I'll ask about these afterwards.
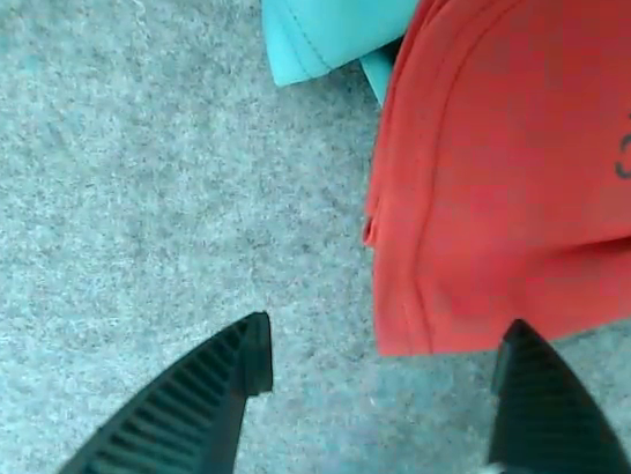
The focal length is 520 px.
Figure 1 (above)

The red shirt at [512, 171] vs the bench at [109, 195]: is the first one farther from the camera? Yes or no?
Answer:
no
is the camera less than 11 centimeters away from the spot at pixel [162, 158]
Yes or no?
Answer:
no
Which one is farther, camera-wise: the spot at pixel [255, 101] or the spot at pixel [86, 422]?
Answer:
spot at pixel [86, 422]
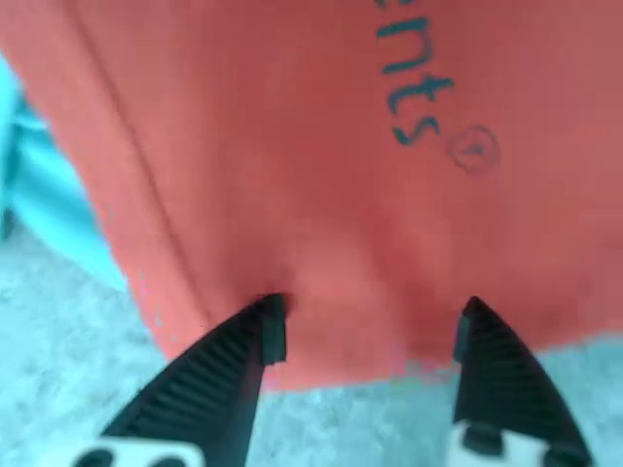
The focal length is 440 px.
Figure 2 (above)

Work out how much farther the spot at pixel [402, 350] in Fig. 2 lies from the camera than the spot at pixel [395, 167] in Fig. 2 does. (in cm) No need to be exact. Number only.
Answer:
2
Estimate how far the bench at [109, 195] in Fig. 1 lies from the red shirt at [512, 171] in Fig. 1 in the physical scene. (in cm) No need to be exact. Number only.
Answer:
13
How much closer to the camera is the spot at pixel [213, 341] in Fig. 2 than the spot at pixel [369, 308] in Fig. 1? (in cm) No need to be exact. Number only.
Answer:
10
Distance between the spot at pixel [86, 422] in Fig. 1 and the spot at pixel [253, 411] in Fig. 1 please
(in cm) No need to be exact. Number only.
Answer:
7
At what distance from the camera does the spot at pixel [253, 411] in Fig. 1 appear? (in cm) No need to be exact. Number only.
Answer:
22
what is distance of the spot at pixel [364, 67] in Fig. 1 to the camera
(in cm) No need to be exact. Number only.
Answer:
15
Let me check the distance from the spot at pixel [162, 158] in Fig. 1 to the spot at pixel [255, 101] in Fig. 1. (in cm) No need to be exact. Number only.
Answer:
4
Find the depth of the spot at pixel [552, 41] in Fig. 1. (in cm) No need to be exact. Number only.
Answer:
14
